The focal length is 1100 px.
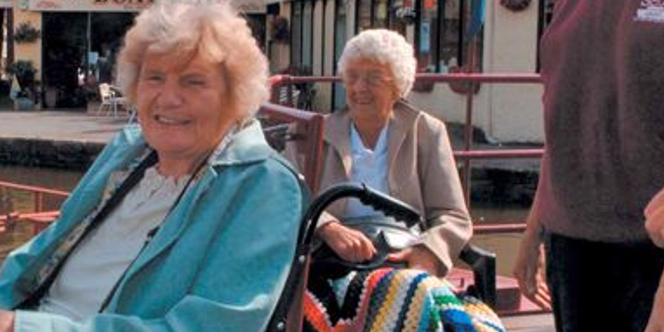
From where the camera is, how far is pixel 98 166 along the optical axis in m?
2.60

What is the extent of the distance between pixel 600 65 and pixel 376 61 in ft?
3.69

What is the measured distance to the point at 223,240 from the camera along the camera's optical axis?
7.05ft

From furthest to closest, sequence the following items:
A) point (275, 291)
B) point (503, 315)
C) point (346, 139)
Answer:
point (503, 315) > point (346, 139) > point (275, 291)

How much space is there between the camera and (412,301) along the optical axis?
2.28 meters

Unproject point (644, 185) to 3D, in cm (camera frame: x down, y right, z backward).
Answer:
(4, 61, -233)

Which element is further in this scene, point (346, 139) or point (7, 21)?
point (7, 21)

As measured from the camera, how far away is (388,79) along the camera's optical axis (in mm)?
3422

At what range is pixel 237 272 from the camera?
210 centimetres

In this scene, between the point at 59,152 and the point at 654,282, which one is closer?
the point at 654,282

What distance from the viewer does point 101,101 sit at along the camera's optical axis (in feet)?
78.5

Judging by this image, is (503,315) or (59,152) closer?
(503,315)

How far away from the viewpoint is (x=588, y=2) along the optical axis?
2463mm

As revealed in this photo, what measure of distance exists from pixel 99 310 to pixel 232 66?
60 cm

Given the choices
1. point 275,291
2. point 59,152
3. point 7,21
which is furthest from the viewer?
point 7,21

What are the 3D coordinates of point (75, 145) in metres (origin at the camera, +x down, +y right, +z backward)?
(-0.32, -4.00, -16.88)

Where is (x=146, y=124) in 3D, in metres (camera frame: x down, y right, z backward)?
(-0.09, -0.40, -2.37)

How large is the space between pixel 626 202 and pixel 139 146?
3.45 feet

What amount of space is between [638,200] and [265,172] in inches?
29.6

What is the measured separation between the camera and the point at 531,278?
2.75 meters

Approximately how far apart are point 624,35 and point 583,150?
0.26m

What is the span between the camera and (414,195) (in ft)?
11.0

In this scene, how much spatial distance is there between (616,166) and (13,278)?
135 cm
